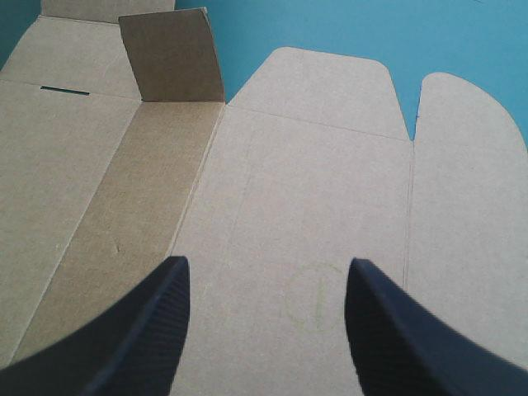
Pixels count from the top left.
Measured from the fingertips, the lid seen at (313, 190) is 24.5 centimetres away.
